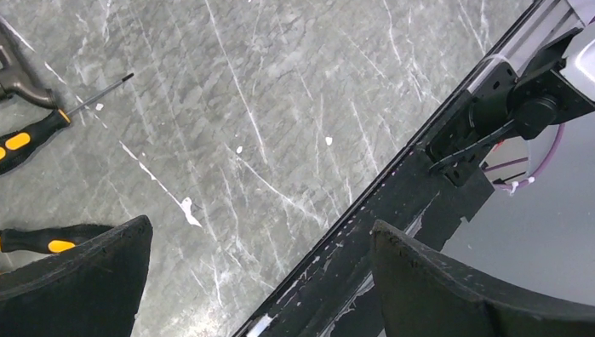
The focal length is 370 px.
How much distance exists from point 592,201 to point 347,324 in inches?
17.77

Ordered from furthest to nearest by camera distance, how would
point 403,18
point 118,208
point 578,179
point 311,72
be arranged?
1. point 578,179
2. point 403,18
3. point 311,72
4. point 118,208

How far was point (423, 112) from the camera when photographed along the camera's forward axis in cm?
48.8

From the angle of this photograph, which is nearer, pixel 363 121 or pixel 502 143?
pixel 363 121

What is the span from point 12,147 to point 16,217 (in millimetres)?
63

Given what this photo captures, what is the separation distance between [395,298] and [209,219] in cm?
27.8

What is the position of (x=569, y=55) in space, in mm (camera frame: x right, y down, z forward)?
(256, -106, 363)

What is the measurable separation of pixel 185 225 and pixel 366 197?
0.216 m

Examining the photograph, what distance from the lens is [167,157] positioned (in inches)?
14.24

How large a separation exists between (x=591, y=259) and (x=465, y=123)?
30.3 centimetres

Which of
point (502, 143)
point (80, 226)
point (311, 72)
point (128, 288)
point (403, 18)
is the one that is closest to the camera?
point (128, 288)

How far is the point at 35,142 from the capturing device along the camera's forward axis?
0.306 metres

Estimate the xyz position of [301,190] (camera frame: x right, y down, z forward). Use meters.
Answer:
(0.004, 0.024, 0.411)

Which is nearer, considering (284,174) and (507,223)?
(284,174)

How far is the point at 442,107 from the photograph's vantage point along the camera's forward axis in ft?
1.686

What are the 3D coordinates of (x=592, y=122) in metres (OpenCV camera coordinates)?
(0.466, -0.073, 0.609)

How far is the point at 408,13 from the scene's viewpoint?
502 mm

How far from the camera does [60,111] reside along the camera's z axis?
31.8 cm

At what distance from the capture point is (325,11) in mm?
454

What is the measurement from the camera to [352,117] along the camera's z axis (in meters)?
0.448

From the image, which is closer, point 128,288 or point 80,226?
point 128,288

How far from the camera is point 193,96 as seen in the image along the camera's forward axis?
380mm

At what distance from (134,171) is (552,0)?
67.8 centimetres
